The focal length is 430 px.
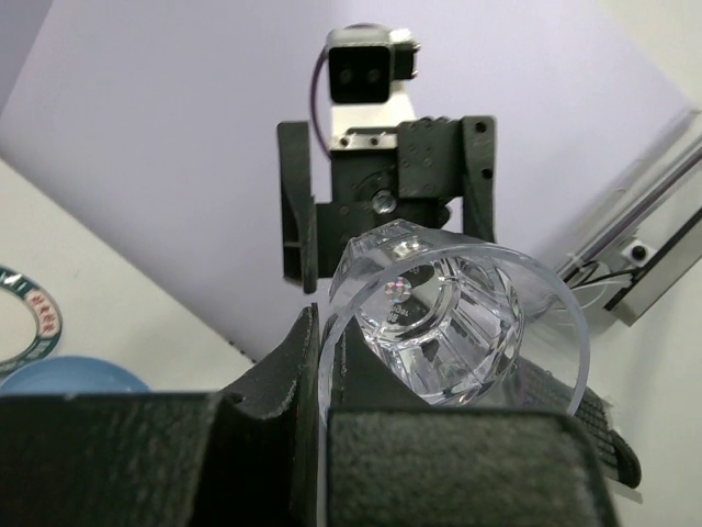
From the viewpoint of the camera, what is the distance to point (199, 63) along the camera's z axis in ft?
2.520

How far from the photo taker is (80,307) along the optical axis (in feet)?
2.194

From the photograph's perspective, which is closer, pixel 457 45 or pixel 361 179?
pixel 361 179

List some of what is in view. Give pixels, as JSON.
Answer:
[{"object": "glass", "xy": [460, 317]}]

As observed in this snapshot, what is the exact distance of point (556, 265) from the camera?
788 mm

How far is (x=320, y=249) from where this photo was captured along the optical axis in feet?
0.938

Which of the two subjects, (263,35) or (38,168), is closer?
(263,35)

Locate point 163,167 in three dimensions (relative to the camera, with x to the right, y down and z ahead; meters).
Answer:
(-0.358, -0.191, 0.825)

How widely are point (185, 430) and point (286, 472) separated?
1.06 inches

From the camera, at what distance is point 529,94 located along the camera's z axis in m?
0.734

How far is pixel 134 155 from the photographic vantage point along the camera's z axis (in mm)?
827

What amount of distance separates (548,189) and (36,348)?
32.98 inches

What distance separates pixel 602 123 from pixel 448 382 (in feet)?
2.452

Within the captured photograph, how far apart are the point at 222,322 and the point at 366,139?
2.279 feet

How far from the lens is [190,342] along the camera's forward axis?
780 mm

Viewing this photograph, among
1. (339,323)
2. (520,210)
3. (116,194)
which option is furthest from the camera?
(116,194)

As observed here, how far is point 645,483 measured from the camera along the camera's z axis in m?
0.982

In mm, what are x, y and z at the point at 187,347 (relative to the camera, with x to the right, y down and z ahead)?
(-290, 145, 763)
